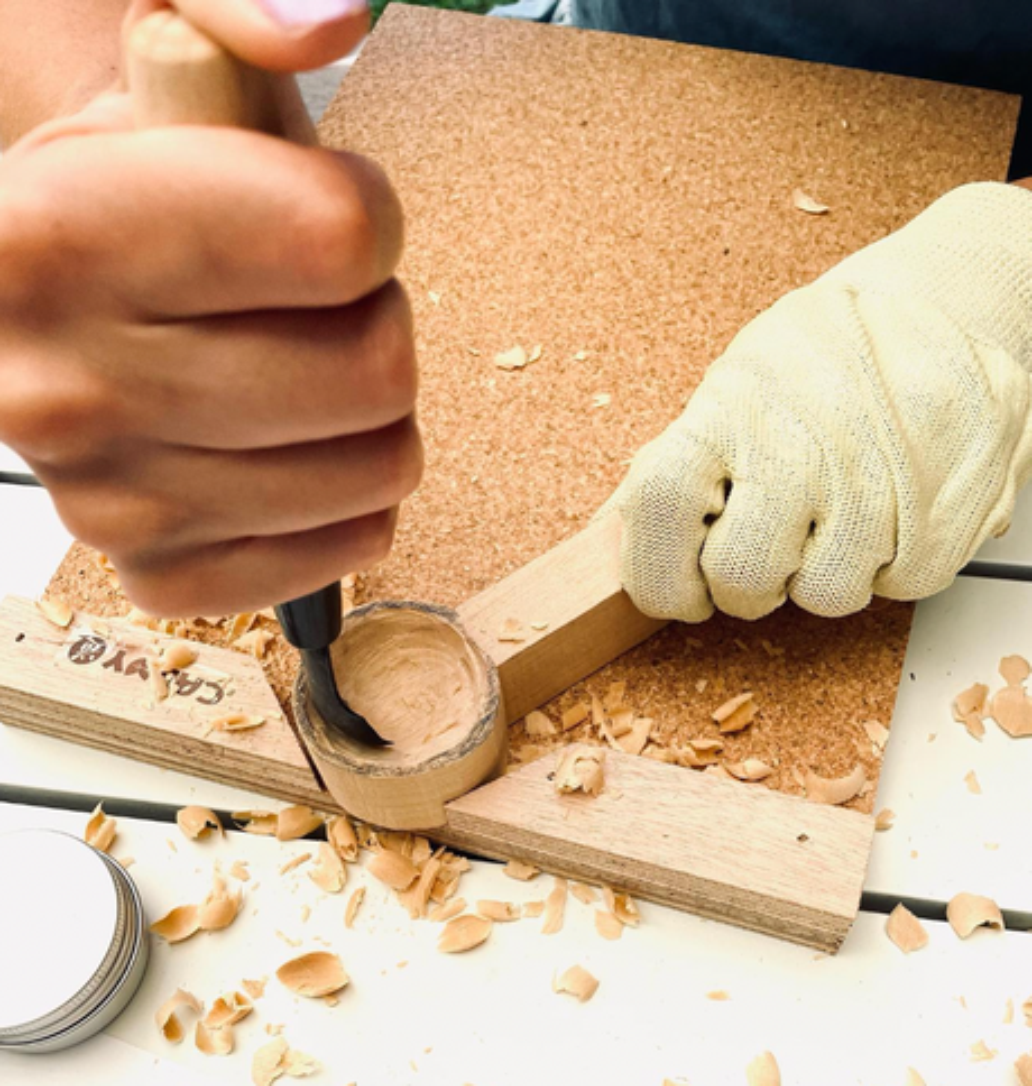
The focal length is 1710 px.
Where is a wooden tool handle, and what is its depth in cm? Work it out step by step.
Pixel: (207, 84)
Edges: (126, 50), (312, 126)
Apparent size = √((312 - 126)² + (126 - 50)²) = 201 px
Actual size ≈ 3.2 cm
Depth = focal length · actual size / apparent size = 1710 · 3.2 / 201 = 27.2 cm
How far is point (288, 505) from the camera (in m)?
0.315
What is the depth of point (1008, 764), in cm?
48.0
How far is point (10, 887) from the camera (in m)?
0.442
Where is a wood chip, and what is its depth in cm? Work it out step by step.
Pixel: (312, 974)
Edges: (277, 977), (346, 972)
Apparent size = √((346 - 277)² + (977 - 972)²) = 69 px
Actual size ≈ 1.8 cm
Depth = focal length · actual size / apparent size = 1710 · 1.8 / 69 = 44.6 cm
